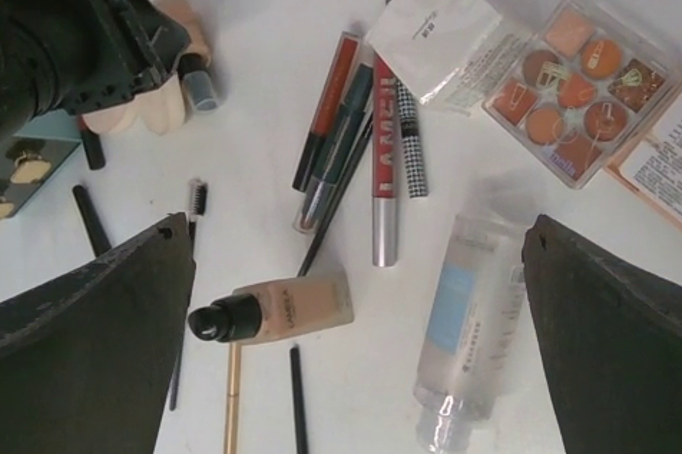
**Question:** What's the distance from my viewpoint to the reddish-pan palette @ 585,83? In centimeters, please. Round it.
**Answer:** roughly 29 centimeters

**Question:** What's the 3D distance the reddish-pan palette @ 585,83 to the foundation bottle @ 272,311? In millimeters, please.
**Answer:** roughly 194 millimeters

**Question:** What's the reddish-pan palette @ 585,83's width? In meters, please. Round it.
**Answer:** roughly 0.07 meters

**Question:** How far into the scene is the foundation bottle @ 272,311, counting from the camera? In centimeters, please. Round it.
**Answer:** roughly 33 centimeters

